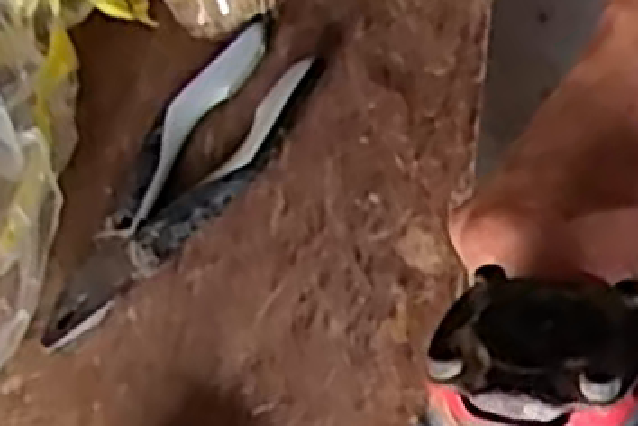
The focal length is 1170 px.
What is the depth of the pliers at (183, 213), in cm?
59.4
